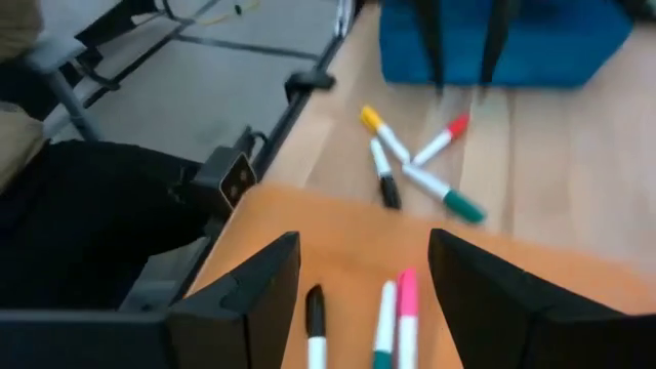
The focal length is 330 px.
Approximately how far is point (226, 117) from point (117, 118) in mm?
590

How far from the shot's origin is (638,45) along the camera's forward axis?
0.43 meters

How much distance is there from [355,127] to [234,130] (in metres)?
1.34

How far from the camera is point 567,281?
8.38 inches

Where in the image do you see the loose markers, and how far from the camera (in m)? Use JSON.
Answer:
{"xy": [416, 163], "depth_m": 0.324}

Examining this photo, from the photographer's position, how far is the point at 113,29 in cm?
204.7

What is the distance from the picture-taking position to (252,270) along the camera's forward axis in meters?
0.07

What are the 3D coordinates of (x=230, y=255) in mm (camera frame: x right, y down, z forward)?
(-69, 49, 231)

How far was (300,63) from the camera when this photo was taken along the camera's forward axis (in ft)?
6.26

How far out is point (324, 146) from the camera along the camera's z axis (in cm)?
35.3

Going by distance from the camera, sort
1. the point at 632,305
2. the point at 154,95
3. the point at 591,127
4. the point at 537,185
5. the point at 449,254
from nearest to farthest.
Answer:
the point at 449,254
the point at 632,305
the point at 537,185
the point at 591,127
the point at 154,95

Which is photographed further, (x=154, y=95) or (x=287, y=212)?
(x=154, y=95)

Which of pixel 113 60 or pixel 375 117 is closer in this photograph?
pixel 375 117

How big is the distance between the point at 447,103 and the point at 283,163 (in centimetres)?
20.2

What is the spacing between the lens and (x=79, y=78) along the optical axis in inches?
73.99

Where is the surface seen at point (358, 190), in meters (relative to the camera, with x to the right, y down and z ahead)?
(0.027, 0.004, 0.315)

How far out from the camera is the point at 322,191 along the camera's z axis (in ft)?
1.04

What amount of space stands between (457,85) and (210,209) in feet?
1.04
